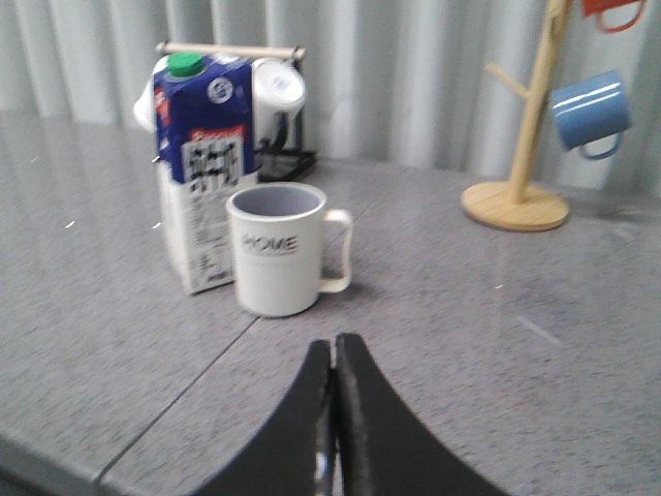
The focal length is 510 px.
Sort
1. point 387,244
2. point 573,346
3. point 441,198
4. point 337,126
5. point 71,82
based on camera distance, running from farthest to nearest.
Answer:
point 71,82 → point 337,126 → point 441,198 → point 387,244 → point 573,346

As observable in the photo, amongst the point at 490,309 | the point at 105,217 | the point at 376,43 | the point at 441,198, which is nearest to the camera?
the point at 490,309

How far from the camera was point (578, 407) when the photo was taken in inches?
13.94

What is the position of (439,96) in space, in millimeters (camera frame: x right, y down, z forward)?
(171, -212, 778)

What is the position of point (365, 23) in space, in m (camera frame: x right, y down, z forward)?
(0.056, -0.319, 0.768)

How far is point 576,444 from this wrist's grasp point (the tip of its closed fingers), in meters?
0.280

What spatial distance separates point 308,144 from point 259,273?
0.523 m

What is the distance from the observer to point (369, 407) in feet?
0.271

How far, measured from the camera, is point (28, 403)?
1.180 feet

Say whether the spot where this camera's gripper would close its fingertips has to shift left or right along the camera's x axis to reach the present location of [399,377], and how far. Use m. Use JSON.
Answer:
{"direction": "right", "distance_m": 0.051}

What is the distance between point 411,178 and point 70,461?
0.584m

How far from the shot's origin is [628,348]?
412 millimetres

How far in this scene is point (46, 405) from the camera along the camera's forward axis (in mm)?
358

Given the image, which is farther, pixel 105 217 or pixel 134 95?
pixel 134 95

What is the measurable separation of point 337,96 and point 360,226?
318 millimetres

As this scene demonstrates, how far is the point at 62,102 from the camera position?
1.118 meters

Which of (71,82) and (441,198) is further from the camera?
(71,82)

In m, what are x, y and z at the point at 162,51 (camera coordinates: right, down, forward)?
(-0.249, -0.279, 0.774)

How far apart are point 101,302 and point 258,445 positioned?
17.63 inches

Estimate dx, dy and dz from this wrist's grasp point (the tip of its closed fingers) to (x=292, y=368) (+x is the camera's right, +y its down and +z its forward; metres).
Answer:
(-0.030, 0.070, 0.275)

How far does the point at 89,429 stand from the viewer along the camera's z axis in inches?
13.34

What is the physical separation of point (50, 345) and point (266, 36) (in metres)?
0.616

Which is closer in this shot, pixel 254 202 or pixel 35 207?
pixel 254 202

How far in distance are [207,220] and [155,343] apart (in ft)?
0.371

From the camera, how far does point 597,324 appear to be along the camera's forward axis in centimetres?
44.1

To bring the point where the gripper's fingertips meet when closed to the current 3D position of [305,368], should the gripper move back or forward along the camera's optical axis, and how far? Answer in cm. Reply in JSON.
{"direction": "back", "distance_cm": 2.1}

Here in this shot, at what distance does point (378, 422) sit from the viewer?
0.078m
